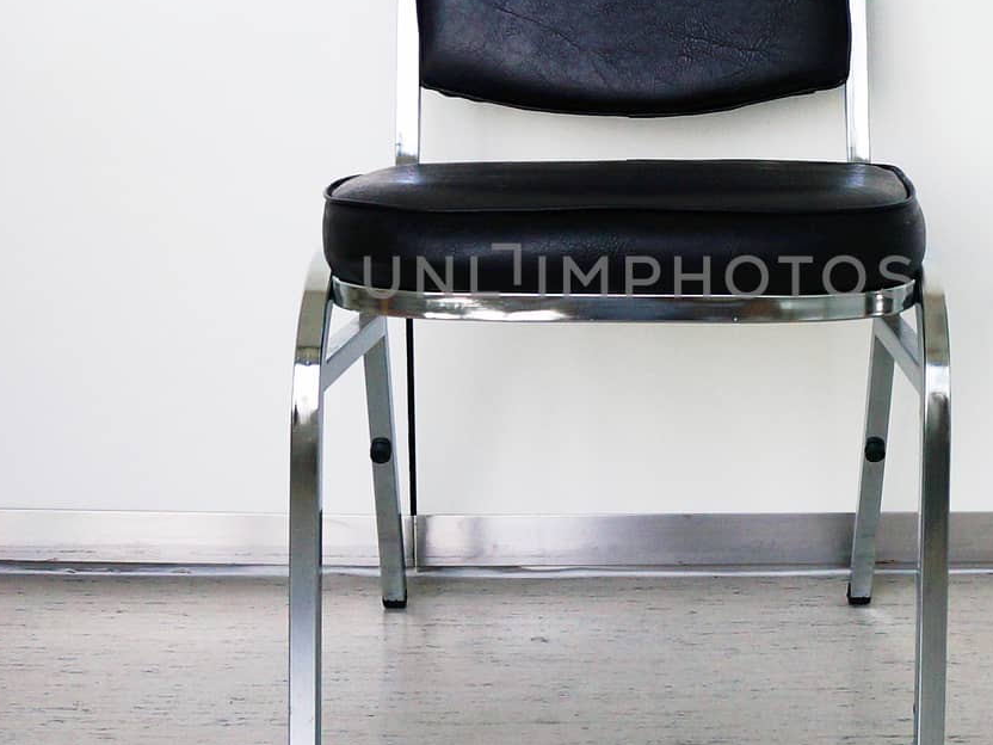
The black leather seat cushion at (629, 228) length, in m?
0.4 metres
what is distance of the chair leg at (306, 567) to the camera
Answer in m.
1.7 metres
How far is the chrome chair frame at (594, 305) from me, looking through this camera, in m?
1.7 metres
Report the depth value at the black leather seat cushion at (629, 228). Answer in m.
1.7 metres
